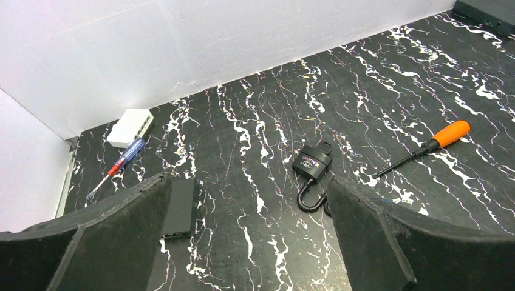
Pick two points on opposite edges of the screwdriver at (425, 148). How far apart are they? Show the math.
Physical size ≈ 17.7 cm
Edges: (378, 177), (467, 123)
Size in the image = √((467 - 378)² + (177 - 123)²) = 104 px
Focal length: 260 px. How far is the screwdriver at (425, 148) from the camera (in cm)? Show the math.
Depth = focal length · physical size / size in the image = 260 · 17.7 / 104 = 44.2 cm
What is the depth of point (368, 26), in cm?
67.0
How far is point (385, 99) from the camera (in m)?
0.54
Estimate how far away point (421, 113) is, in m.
0.50
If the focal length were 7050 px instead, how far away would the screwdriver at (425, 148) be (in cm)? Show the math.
Depth = focal length · physical size / size in the image = 7050 · 17.7 / 104 = 1199.9 cm
